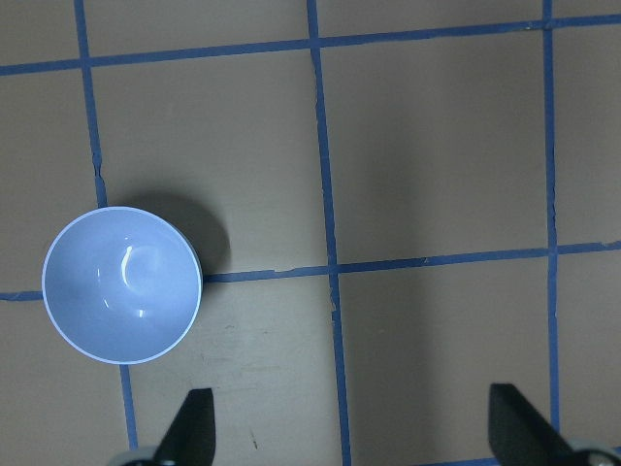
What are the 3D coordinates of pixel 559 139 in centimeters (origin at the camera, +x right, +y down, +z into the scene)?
(25.0, -9.7, 47.1)

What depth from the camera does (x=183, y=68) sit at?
0.46 metres

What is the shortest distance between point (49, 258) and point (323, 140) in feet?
0.94

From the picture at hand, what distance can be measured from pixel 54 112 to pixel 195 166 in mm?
152

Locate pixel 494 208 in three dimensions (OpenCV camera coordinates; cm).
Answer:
(18.8, -2.6, 48.4)

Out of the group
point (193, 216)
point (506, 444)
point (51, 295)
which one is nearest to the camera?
point (506, 444)

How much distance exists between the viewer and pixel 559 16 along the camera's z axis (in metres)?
0.45

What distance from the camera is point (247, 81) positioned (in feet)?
1.51

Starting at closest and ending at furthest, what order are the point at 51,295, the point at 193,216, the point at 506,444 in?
the point at 506,444, the point at 51,295, the point at 193,216

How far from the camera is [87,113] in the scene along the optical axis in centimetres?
46.5

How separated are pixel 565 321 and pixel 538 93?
253mm

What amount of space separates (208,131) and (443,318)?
1.067 ft

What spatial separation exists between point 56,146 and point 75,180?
39mm

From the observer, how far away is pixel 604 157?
0.47 meters

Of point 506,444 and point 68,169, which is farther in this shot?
point 68,169

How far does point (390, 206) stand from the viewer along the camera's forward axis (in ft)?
1.58

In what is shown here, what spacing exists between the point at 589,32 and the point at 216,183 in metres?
0.41

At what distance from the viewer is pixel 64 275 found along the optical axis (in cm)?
43.8

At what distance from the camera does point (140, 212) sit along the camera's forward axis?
410mm

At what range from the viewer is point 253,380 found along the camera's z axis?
50.6 cm

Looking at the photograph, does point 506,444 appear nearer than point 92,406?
Yes

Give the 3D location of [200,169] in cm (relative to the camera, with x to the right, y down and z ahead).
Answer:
(-12.3, -6.6, 47.5)
